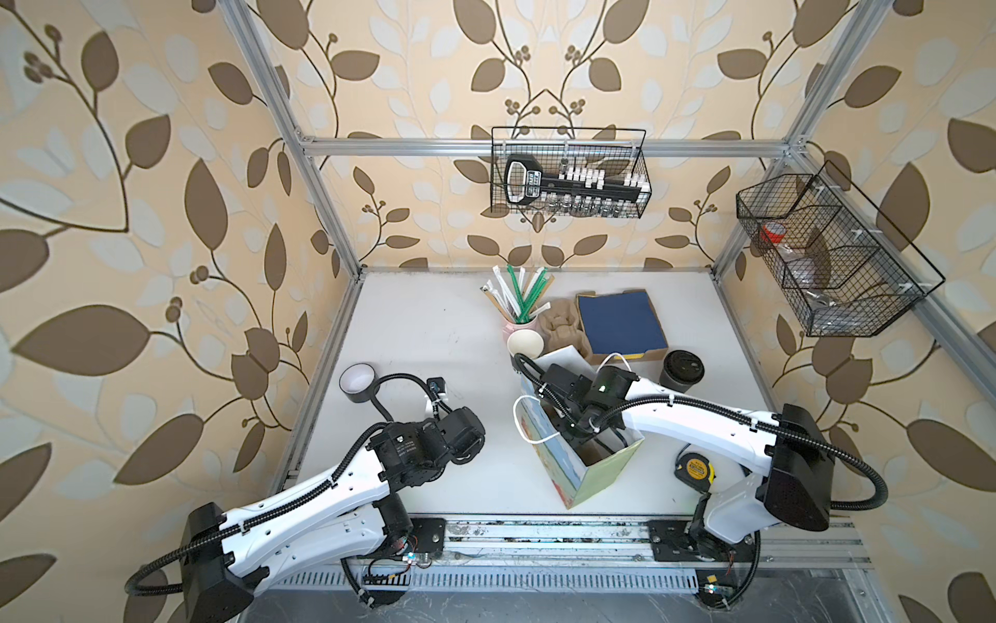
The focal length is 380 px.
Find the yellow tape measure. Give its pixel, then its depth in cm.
(694, 469), 81.1 cm
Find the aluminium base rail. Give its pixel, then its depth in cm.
(575, 567), 72.7 cm
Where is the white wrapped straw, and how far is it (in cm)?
(510, 297), 98.5 cm
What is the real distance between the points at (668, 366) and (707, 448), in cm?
41.2
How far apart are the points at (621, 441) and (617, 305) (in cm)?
53.3
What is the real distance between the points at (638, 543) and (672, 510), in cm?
10.5
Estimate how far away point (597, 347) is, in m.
0.97
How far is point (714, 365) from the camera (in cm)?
100.1
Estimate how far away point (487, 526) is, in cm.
78.2
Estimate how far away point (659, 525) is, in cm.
76.8
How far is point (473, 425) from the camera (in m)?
0.58
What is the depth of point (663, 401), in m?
0.51
